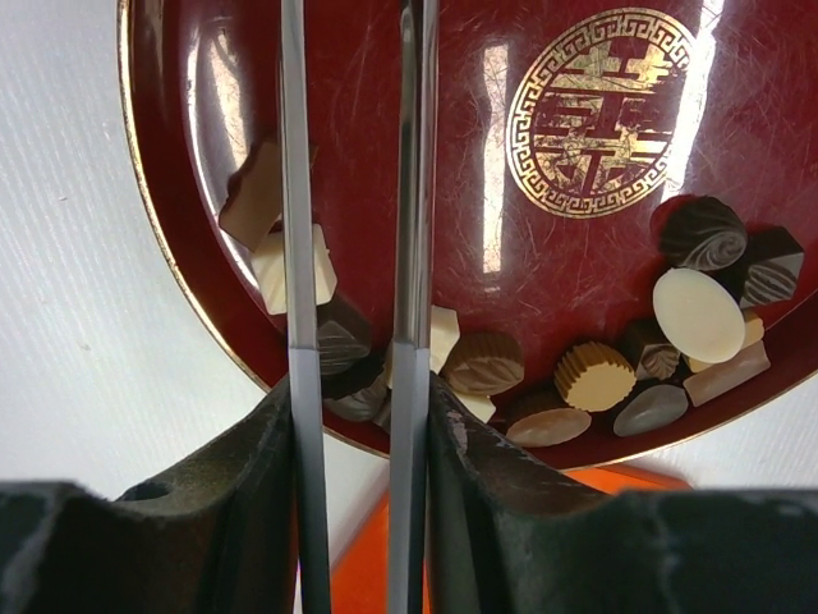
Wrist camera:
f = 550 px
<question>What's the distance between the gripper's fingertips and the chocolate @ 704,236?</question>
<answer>Approx. 14.2 centimeters.</answer>
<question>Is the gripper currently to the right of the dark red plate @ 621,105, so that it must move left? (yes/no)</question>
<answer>No.</answer>
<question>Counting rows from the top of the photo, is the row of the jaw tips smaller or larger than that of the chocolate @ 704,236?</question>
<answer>Larger.</answer>
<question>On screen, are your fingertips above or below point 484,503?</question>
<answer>Above.</answer>
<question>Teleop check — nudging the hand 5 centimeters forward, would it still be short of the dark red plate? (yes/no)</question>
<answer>Yes.</answer>
